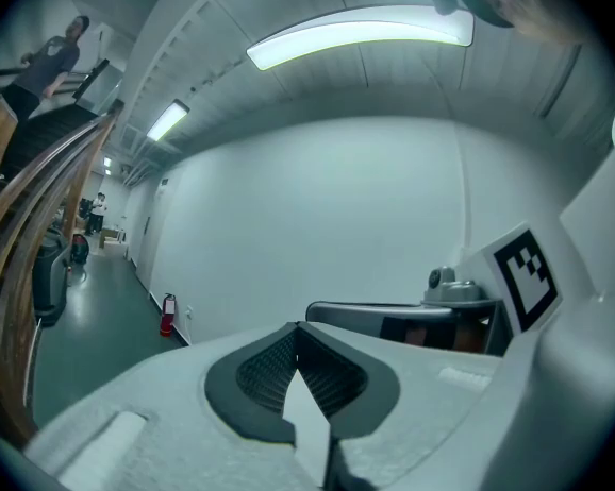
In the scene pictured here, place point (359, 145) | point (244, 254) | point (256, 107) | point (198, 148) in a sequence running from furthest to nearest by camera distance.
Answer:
point (198, 148)
point (256, 107)
point (244, 254)
point (359, 145)

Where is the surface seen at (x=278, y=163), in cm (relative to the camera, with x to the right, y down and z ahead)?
(-21.0, -60.3, 108.3)

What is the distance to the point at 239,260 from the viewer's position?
1034 mm

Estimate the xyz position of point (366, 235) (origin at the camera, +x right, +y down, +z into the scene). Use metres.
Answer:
(0.289, -0.049, 0.762)

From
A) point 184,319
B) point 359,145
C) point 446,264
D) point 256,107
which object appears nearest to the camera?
point 446,264

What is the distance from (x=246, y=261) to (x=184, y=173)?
181.9 centimetres

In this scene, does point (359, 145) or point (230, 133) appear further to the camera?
point (230, 133)

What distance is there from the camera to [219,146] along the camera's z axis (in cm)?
150.7

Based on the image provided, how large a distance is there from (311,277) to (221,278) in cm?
69.5

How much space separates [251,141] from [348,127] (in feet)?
2.878

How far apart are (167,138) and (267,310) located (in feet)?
9.983

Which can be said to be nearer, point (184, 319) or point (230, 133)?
point (184, 319)

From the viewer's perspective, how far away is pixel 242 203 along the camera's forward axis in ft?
3.734

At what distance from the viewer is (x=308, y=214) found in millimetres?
905

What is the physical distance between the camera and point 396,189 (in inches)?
29.27

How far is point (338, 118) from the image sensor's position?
966 millimetres

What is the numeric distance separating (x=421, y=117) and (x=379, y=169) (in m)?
0.522

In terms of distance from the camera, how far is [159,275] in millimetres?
1523

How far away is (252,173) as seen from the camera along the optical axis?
3.818 ft

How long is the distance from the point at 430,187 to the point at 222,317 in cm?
149.8

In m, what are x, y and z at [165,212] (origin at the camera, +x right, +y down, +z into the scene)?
(-1.960, -0.464, 1.751)

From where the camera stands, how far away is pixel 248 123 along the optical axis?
1.385 metres

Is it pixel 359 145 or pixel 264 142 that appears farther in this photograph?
pixel 264 142
